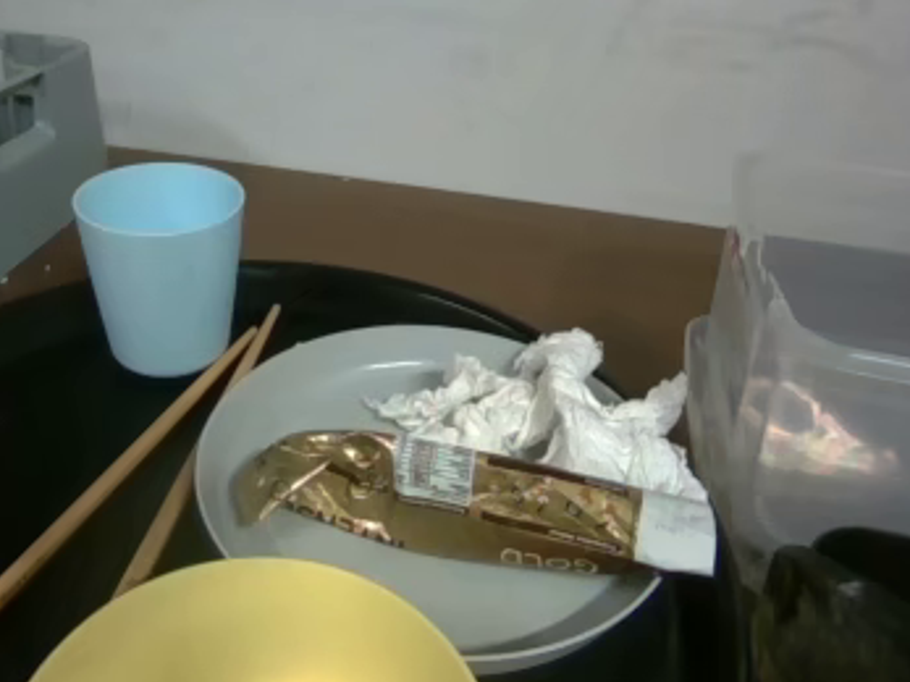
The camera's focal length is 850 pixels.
The lateral correction needed for the bowl at x=250, y=657 is to the left.
Judging by the wrist camera, the tool tip reaches alignment with the bowl at x=250, y=657 by moving down.
The z-distance from the camera to the bowl at x=250, y=657 is 247 mm.
